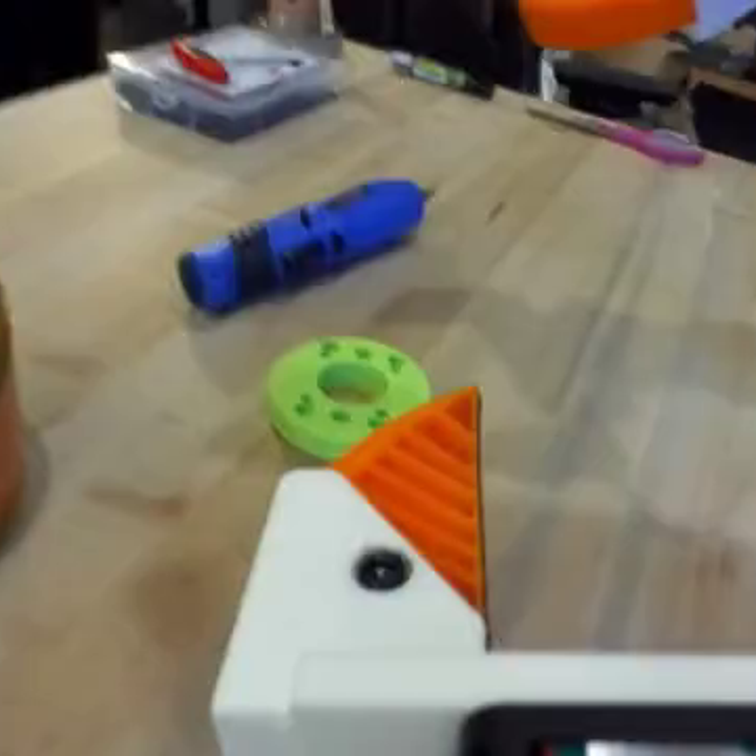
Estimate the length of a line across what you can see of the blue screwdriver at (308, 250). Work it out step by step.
Real size ~ 4.9 cm
Edge pixels: (292, 210), (319, 278)
Apparent size = sqrt((319 - 292)**2 + (278 - 210)**2) = 73 px
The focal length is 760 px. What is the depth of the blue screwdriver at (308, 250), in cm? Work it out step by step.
Depth = focal length * real size / apparent size = 760 * 4.9 / 73 = 51.0 cm
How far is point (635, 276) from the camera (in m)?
0.627
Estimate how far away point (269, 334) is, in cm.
47.5
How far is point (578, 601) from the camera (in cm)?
35.4
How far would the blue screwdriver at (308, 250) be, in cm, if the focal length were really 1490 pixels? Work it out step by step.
Depth = focal length * real size / apparent size = 1490 * 4.9 / 73 = 100.0 cm
